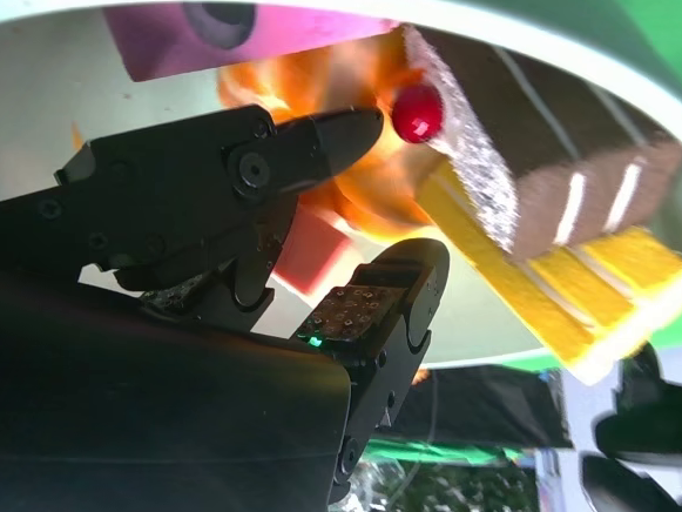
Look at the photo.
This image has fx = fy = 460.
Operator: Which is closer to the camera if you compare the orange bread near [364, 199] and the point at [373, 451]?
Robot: The orange bread near [364, 199].
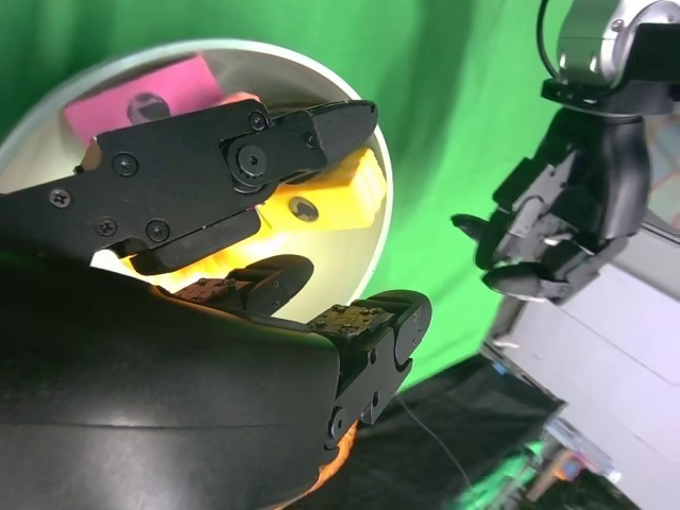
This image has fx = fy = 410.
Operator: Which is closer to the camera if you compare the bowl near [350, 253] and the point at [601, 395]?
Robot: The bowl near [350, 253].
